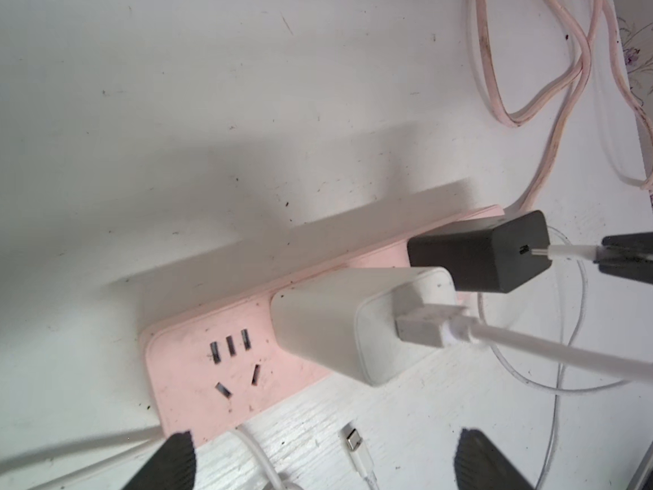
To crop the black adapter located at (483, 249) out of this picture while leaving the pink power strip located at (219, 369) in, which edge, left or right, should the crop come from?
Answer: Right.
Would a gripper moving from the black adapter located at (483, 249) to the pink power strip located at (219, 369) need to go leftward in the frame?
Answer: Yes.
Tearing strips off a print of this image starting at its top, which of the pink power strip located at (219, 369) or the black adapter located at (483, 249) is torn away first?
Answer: The black adapter.
